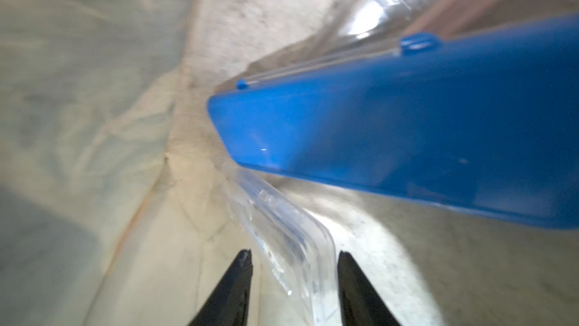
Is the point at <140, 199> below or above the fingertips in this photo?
above
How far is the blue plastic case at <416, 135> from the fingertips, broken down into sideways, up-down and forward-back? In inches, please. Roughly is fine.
1 inch right / 2 inches up / 0 inches back
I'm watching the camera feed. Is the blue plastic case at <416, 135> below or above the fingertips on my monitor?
above
